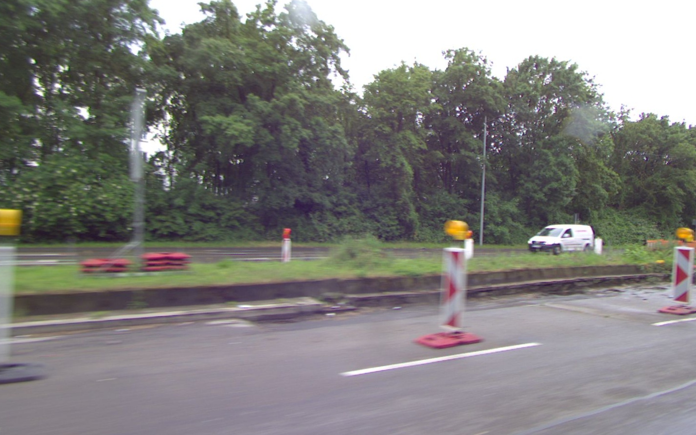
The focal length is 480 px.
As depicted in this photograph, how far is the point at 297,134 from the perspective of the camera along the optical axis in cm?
2660

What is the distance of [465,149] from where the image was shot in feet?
120

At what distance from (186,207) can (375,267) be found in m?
19.3

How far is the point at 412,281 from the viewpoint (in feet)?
36.0

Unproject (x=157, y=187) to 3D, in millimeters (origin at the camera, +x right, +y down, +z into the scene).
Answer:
(-11576, -1769, 28872)

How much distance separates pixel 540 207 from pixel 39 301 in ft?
132

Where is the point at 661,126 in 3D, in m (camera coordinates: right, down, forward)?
(34.56, -9.62, 53.69)

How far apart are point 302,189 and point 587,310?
23053mm

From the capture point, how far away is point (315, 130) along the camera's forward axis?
2804cm

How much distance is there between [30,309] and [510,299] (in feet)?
30.4

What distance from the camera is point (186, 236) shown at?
27276 mm

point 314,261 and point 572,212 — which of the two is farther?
point 572,212

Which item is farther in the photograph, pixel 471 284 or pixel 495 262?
pixel 495 262

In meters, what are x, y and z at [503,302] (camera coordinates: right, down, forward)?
(3.41, 1.79, 10.56)

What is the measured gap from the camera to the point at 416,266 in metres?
11.4

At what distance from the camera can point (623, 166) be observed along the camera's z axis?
58.5 meters

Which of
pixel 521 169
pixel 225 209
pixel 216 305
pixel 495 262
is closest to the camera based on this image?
pixel 216 305

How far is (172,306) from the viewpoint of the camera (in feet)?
26.1

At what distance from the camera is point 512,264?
1308 cm

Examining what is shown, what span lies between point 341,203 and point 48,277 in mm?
25572

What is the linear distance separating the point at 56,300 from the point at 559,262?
12.5m

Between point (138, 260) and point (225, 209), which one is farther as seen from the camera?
point (225, 209)

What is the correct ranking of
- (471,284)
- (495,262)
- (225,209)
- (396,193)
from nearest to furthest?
(471,284) < (495,262) < (225,209) < (396,193)
